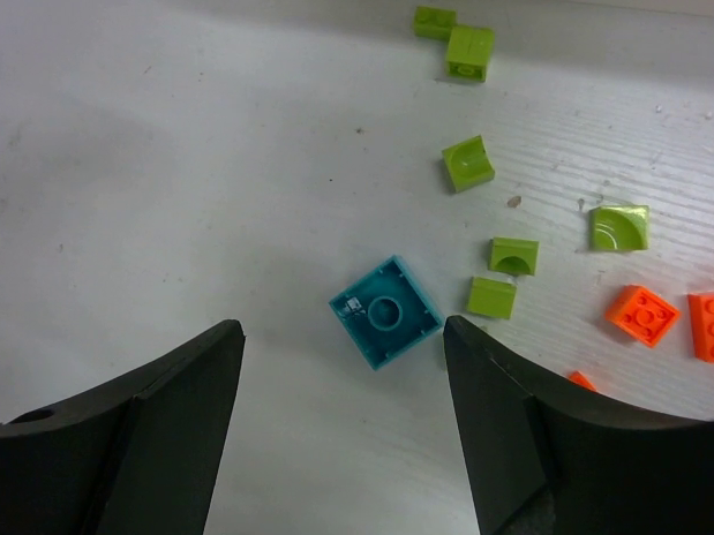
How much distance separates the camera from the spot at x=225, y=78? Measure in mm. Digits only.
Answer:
207
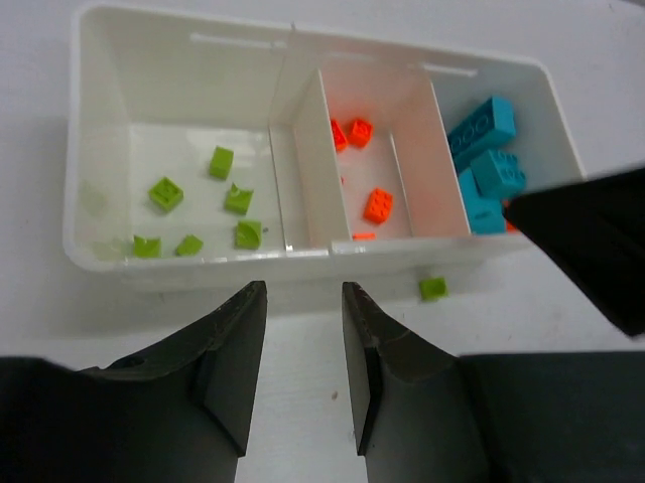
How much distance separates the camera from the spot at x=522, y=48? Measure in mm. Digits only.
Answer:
453
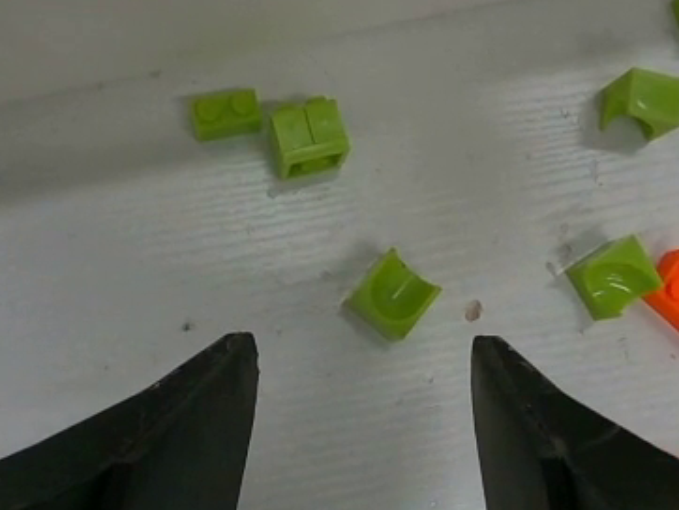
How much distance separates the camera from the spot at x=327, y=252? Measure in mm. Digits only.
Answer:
183
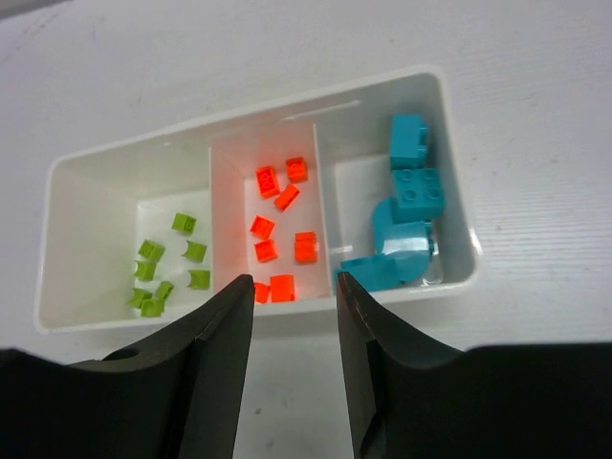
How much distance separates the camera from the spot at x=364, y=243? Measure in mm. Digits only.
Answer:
311
